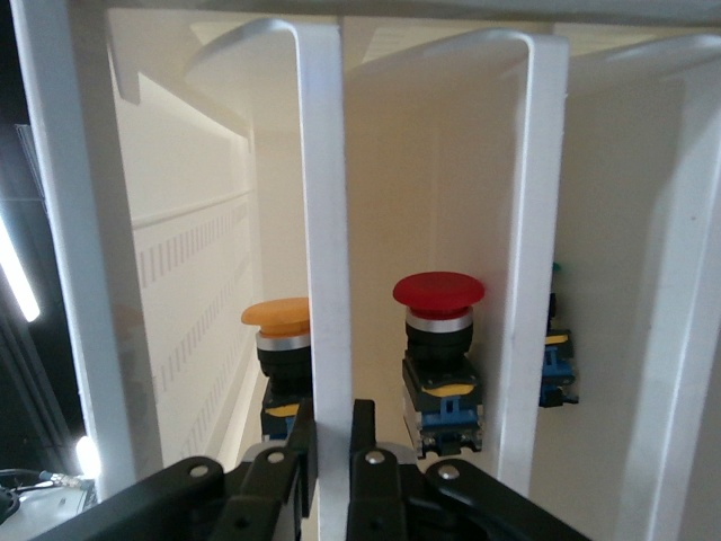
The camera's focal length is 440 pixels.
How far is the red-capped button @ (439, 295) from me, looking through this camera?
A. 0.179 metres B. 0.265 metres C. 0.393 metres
A. 0.179 metres

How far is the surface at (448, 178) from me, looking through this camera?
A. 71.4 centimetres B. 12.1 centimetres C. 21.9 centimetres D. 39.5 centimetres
C. 21.9 centimetres

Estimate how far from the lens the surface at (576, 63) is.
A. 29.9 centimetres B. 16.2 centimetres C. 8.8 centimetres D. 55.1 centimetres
B. 16.2 centimetres

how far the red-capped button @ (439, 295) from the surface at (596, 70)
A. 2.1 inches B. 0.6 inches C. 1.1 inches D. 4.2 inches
D. 4.2 inches

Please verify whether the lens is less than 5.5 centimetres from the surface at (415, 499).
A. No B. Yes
A. No

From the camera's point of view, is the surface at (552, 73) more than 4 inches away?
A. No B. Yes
B. Yes

